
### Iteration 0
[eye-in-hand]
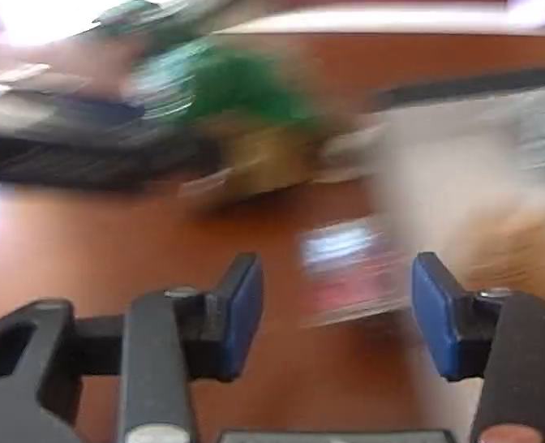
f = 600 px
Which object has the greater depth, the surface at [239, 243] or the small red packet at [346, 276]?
The surface at [239, 243]
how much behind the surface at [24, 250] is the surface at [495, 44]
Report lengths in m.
0.121 m
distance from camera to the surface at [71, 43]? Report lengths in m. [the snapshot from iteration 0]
0.735 m
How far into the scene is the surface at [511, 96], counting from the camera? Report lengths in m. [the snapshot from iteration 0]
0.359 m

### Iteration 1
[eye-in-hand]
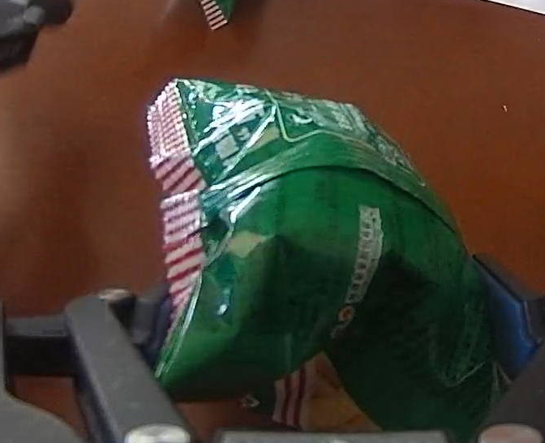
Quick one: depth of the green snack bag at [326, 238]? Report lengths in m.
0.099 m
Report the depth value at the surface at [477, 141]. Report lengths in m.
0.282 m
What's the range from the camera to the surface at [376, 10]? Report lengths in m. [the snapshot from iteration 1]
0.375 m

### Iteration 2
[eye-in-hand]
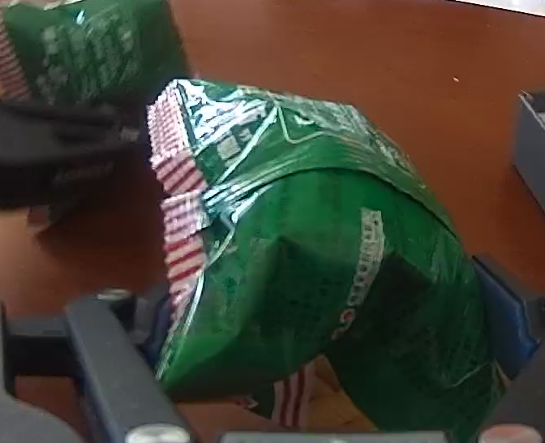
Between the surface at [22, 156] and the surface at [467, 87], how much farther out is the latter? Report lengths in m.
0.175 m
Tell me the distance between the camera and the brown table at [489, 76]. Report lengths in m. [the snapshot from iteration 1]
0.322 m
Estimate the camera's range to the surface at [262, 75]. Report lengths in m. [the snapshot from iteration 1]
0.320 m
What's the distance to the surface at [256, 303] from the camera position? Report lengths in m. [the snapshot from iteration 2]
0.094 m
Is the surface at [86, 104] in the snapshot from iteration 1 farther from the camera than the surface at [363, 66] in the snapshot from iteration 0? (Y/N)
N
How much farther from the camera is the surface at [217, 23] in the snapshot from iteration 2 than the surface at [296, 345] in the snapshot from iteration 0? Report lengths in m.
0.179 m
